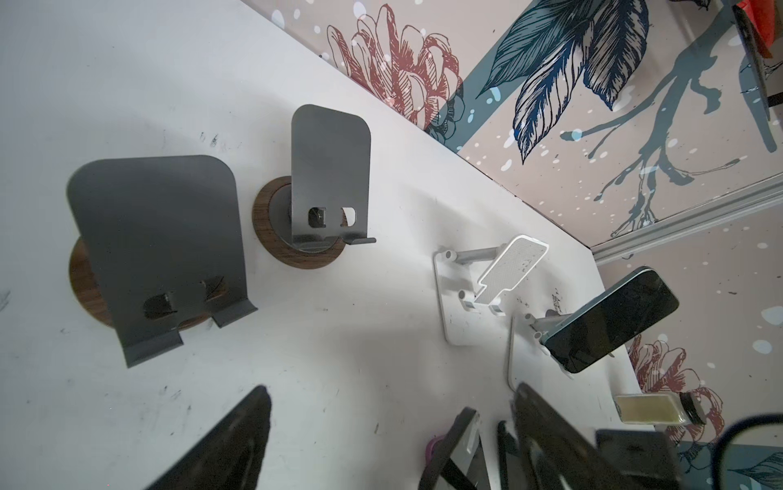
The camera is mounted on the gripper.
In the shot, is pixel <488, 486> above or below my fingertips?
below

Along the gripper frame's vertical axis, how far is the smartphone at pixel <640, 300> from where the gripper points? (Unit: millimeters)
down: 115 millimeters

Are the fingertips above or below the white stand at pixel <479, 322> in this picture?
below

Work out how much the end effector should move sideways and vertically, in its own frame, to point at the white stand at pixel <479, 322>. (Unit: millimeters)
right: 123 millimeters; down: 175 millimeters

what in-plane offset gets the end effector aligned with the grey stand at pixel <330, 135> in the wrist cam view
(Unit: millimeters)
left: 46 millimeters; up: 59 millimeters

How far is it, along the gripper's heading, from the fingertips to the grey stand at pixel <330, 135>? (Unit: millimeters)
about 162 millimeters

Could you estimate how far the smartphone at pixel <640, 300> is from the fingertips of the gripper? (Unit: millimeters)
about 367 millimeters

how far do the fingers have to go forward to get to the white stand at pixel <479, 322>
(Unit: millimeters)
about 224 millimeters

